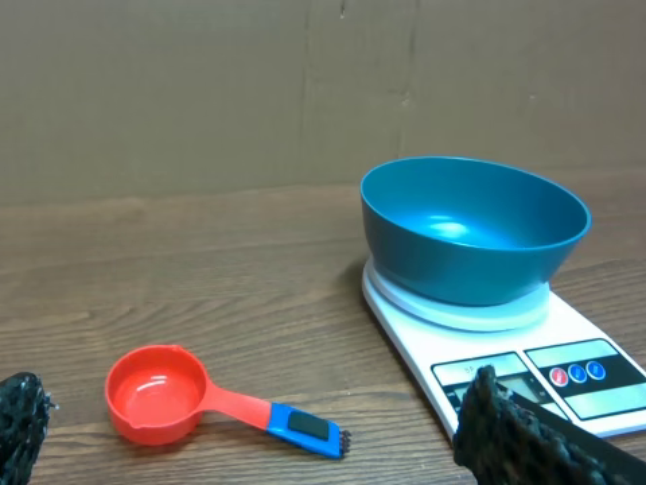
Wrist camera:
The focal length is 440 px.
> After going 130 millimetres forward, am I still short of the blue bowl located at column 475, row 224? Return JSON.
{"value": true}
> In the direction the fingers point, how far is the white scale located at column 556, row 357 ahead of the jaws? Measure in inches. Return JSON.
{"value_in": 6.7}
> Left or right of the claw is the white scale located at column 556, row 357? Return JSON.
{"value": "right"}
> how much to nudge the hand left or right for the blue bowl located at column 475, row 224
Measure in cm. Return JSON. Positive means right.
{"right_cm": 20.6}
